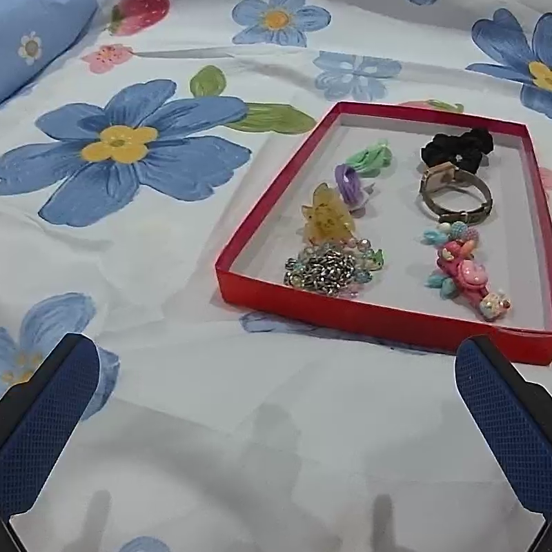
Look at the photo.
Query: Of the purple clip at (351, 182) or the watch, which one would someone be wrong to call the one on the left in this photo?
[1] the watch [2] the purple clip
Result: 1
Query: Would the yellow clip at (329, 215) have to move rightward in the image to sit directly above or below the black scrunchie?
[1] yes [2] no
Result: 1
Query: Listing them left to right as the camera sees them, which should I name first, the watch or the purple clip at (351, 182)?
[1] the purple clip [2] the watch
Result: 1
